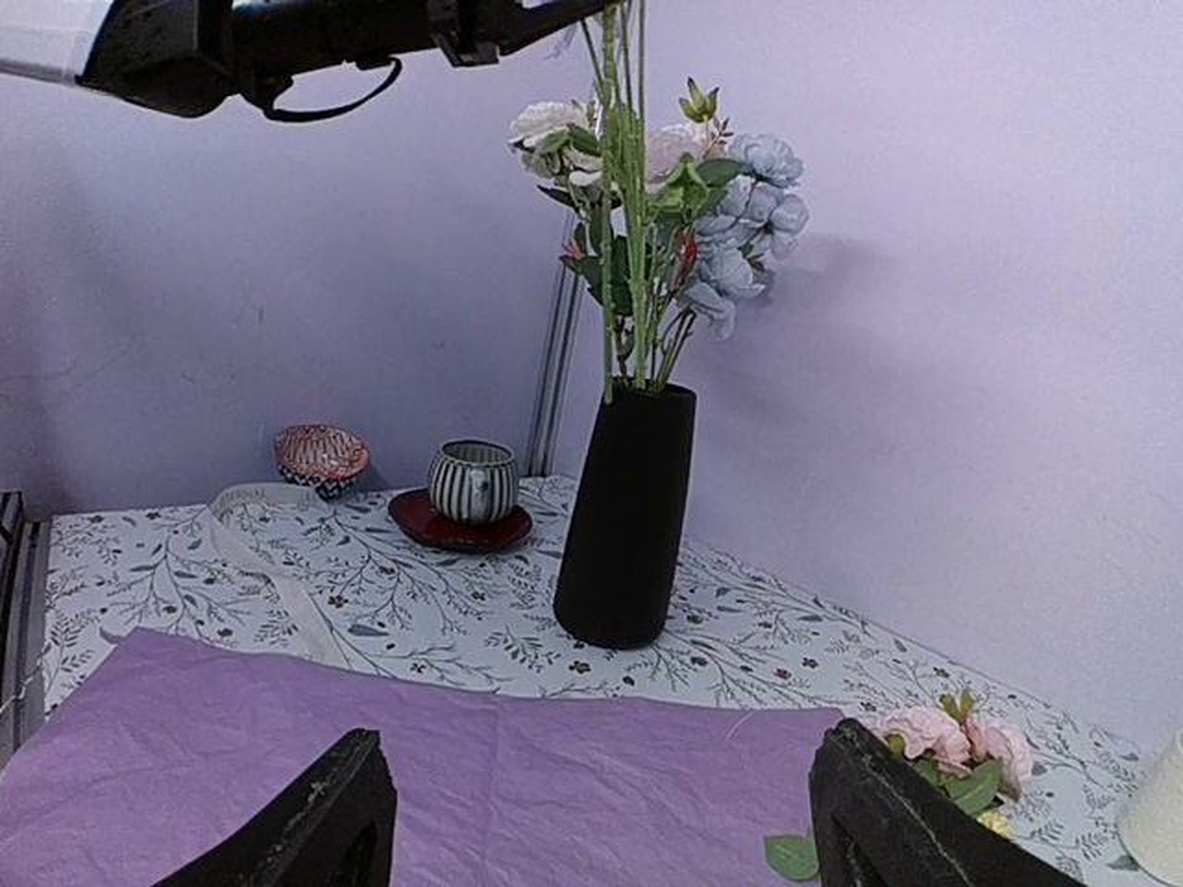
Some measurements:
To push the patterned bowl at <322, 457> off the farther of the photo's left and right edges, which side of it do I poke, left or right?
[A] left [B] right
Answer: A
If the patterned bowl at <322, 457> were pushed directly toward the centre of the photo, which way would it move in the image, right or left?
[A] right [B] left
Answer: A
